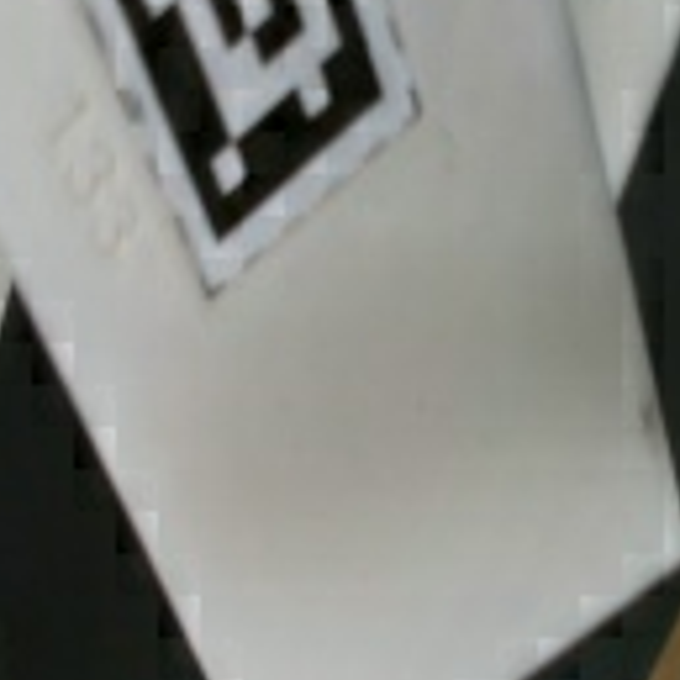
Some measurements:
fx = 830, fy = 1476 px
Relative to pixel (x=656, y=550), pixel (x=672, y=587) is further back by 23 cm.
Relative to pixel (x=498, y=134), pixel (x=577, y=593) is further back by 2 cm.
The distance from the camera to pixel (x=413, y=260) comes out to 9 cm.
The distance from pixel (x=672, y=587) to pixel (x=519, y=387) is 27 cm.
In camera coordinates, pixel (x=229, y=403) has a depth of 9 cm.
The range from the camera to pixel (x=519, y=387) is 9 cm.
